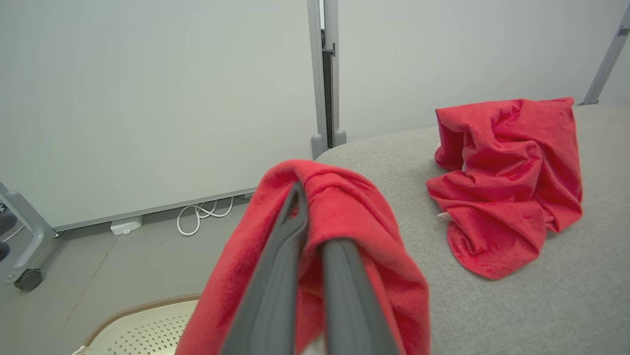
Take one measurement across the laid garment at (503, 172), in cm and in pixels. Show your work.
Physical size: about 17.9 cm
Edges: (496, 101), (513, 271)
Size in pixels = sqrt((513 - 496)^2 + (271 - 101)^2) = 171 px
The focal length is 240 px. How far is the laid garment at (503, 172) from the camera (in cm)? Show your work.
Depth = focal length * physical size / size in pixels = 240 * 17.9 / 171 = 25.1 cm
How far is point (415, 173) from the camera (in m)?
0.368
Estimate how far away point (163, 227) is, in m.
0.851
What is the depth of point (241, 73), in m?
0.647
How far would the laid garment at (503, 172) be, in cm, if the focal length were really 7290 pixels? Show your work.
Depth = focal length * physical size / size in pixels = 7290 * 17.9 / 171 = 763.1 cm
